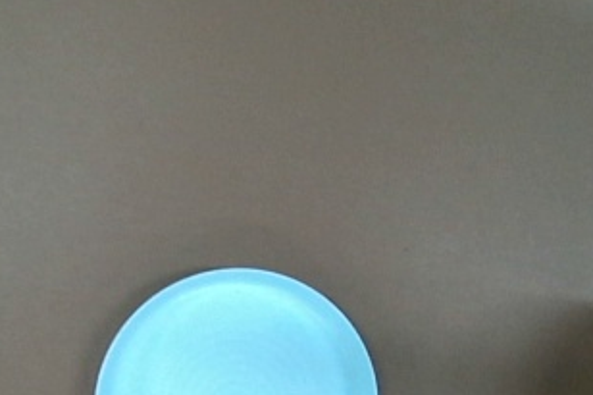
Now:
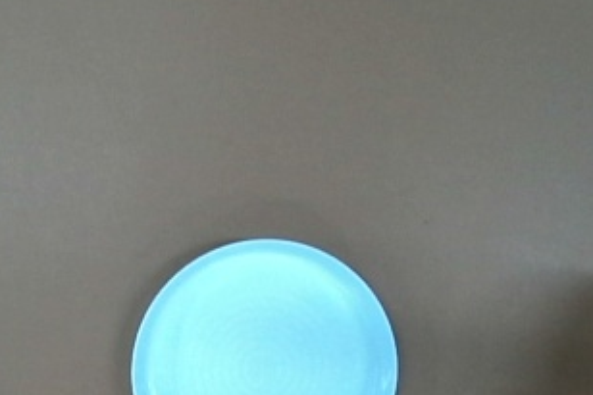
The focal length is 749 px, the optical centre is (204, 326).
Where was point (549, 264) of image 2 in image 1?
[535, 293]
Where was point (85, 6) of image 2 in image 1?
[44, 22]
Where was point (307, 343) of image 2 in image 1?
[282, 378]
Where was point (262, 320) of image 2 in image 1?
[234, 354]
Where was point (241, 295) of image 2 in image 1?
[212, 328]
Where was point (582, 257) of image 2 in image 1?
[569, 285]
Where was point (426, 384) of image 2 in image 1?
out of view
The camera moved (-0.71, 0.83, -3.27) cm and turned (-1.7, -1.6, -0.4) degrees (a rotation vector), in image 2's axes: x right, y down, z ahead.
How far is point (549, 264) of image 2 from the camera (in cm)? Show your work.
Same point in image 1: (535, 293)
Lens distortion: small
Without the rotation = (535, 293) rotated by (1.7, 1.6, 0.4) degrees = (561, 273)
Disparity in x = 561 − 549 = 12 px
Pixels from centre = 561 − 204 = 357 px
Depth = (focal length × move right − pixels from centre × move ahead) ÷ disparity = (749 × (-0.71) − 357 × (-3.27)) ÷ 12 = (-531.79 − (-1167.39)) ÷ 12 = 635.6 ÷ 12 = 53.0 cm
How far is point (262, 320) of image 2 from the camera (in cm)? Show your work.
Same point in image 1: (234, 354)
Lens distortion: small
Without the rotation = (234, 354) rotated by (1.7, 1.6, 0.4) degrees = (255, 332)
Disparity in y = 332 − 320 = 12 px
Pixels from centre = 332 − 326 = 6 px
Depth = (focal length × move down − pixels from centre × move ahead) ÷ disparity = (749 × 0.83 − 6 × (-3.27)) ÷ 12 = (621.67 − (-19.62)) ÷ 12 = 641.29 ÷ 12 = 53.4 cm
